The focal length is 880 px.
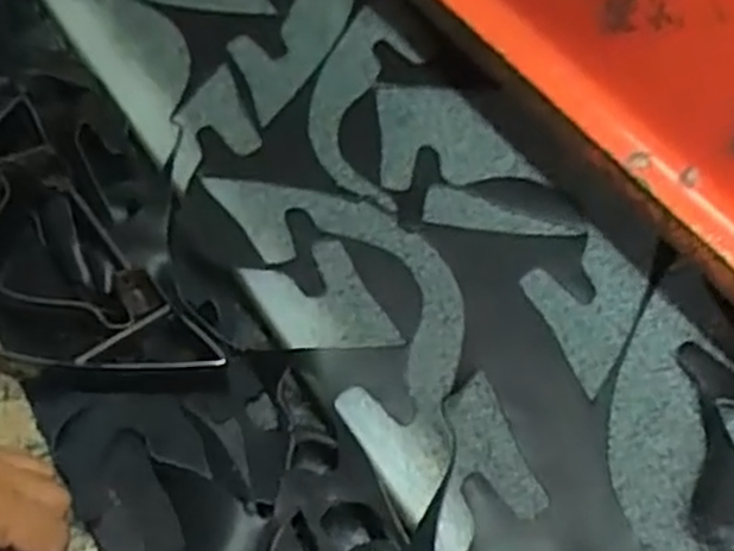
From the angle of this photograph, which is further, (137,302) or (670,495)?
(137,302)

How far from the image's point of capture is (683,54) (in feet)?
1.425

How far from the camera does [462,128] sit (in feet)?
1.915

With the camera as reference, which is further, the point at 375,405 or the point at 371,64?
the point at 371,64

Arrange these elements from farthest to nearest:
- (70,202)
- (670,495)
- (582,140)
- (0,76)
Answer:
(0,76) > (70,202) > (582,140) > (670,495)

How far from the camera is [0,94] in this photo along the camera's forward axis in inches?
24.53

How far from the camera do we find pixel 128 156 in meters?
0.586

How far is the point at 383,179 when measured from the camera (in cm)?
57.3

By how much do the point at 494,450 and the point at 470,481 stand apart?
0.85 inches

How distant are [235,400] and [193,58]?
0.250m

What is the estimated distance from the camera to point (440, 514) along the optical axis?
17.55 inches

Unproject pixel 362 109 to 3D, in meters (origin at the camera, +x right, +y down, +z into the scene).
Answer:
(-0.003, -0.111, 0.597)

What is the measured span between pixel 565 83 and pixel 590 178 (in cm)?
6.0

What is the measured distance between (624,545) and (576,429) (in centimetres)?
6.5

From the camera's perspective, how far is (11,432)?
1.647 feet

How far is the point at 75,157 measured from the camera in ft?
1.884

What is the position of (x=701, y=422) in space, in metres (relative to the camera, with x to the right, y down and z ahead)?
(0.181, 0.079, 0.469)

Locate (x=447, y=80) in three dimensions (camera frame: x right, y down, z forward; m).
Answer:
(0.055, -0.134, 0.607)

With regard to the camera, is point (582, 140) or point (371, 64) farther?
point (371, 64)

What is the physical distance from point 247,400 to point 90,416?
8.9 centimetres

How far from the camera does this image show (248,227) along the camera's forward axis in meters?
0.546

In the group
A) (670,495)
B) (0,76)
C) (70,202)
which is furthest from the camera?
(0,76)

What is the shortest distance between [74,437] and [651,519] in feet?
1.023
